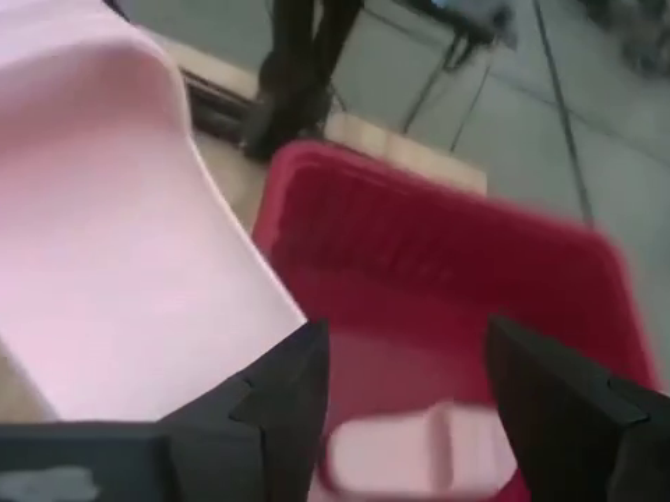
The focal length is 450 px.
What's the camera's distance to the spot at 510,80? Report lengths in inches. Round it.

About 111 in.

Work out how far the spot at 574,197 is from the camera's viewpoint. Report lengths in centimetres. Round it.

About 239 cm.

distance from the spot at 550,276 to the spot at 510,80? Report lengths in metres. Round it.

About 2.64 m.

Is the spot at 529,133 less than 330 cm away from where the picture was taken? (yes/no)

Yes.

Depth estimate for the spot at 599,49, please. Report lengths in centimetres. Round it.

About 353 cm.

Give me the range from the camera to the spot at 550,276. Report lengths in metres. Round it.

About 0.58 m.

